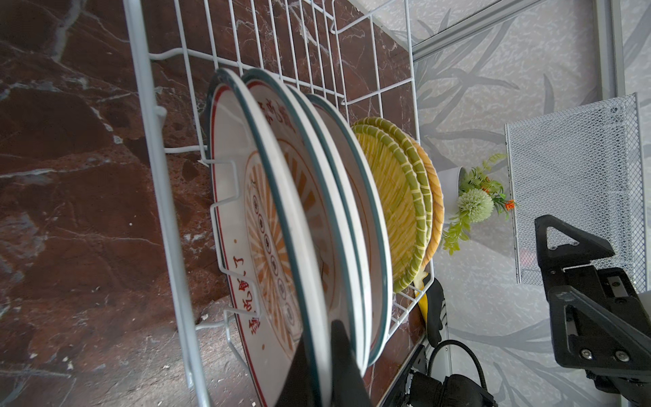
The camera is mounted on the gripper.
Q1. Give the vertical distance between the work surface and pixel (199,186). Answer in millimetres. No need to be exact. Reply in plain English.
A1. Relative to the work surface, the height of pixel (199,186) is 0 mm.

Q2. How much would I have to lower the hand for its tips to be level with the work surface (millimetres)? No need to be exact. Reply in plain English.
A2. The tool tip's height over the work surface is 168 mm.

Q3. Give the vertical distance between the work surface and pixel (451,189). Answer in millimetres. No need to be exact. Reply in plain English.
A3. Measured up from the work surface, pixel (451,189) is at 102 mm.

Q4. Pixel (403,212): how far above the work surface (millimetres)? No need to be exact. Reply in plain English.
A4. Pixel (403,212) is 148 mm above the work surface.

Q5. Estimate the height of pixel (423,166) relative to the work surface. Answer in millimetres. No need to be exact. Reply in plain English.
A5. Relative to the work surface, the height of pixel (423,166) is 164 mm.

